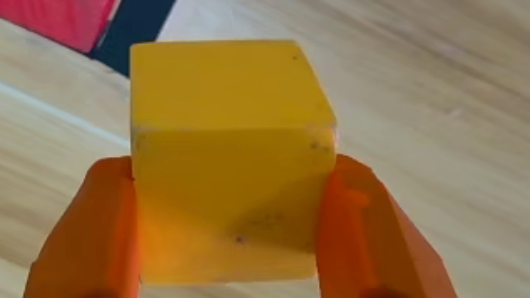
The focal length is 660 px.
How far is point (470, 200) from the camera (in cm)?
29.6
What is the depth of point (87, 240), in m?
0.113
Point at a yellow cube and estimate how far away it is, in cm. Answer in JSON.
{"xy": [234, 123], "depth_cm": 12.8}
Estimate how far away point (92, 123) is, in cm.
28.9
